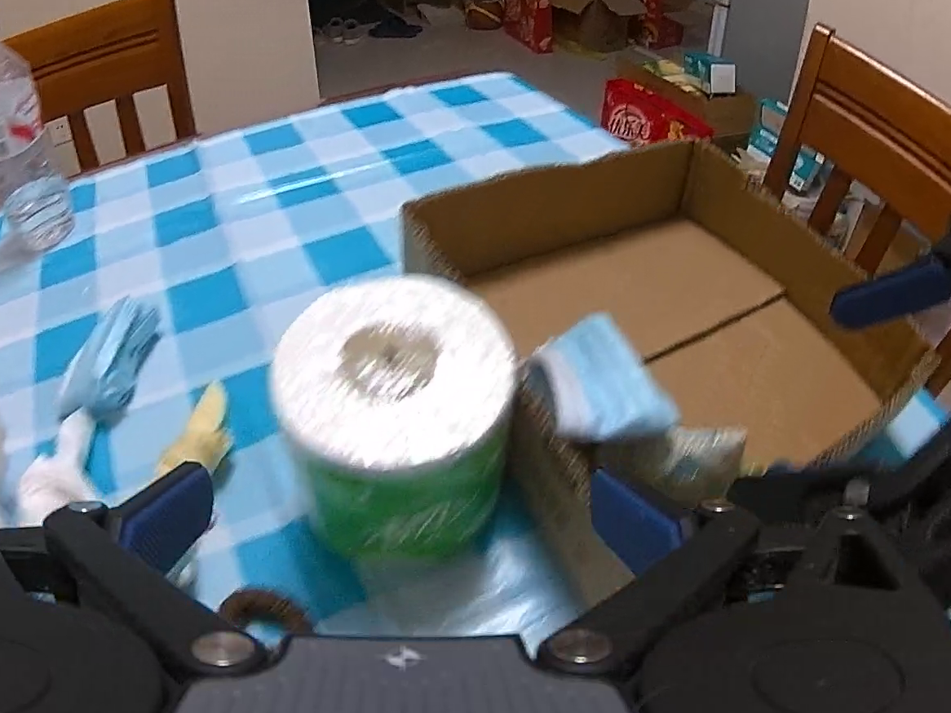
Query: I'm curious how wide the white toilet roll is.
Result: 8.7 cm
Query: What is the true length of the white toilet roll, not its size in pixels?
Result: 13.0 cm
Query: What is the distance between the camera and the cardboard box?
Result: 32.2 cm
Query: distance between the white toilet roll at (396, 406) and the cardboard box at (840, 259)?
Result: 31.4 cm
